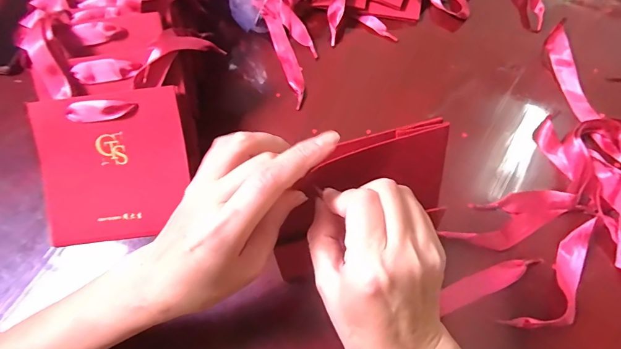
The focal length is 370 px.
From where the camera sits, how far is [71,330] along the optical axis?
0.237 metres

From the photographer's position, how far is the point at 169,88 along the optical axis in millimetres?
342

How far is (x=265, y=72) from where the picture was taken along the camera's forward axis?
52.2cm

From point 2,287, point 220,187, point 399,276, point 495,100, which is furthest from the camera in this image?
point 495,100

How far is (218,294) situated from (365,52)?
0.347m

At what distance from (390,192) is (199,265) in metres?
0.114

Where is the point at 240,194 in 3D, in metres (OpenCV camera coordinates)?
(-0.037, 0.011, 0.198)

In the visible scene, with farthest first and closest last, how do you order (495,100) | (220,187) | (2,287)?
(495,100) → (2,287) → (220,187)

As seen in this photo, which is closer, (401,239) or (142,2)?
(401,239)

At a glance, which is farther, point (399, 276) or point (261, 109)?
point (261, 109)

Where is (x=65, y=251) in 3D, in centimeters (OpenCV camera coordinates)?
(-23.9, 7.5, 36.2)

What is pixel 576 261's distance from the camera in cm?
33.0

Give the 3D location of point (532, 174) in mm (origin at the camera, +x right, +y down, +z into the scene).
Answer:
(225, 0, 375)

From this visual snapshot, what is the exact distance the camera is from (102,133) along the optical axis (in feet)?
1.153

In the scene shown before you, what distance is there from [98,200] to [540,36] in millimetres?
545

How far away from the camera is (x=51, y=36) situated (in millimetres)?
350

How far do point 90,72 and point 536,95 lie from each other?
0.474 meters

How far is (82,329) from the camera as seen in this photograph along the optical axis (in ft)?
0.772

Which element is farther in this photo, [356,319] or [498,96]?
[498,96]

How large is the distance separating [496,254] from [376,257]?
21.4cm

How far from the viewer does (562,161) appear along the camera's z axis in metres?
0.376

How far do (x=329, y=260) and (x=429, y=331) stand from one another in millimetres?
68

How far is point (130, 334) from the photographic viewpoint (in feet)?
0.770
